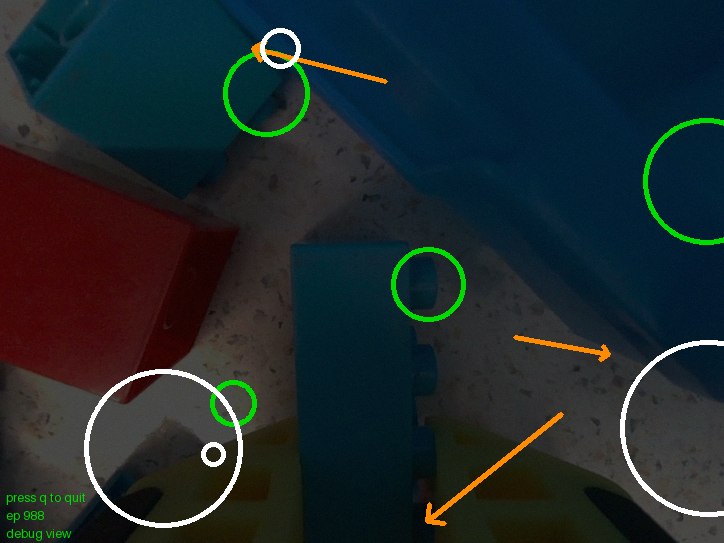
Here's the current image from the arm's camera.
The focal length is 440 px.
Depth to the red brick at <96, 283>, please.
69 mm
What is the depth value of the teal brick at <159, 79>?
72 mm
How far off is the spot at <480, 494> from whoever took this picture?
71 mm
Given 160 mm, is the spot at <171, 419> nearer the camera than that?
yes
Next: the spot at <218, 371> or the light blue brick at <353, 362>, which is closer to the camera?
the light blue brick at <353, 362>
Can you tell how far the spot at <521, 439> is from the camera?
111 mm
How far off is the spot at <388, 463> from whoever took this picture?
73 mm
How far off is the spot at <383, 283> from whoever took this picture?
70 mm
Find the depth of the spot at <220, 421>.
104 mm
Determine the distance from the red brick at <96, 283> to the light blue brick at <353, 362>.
42 mm
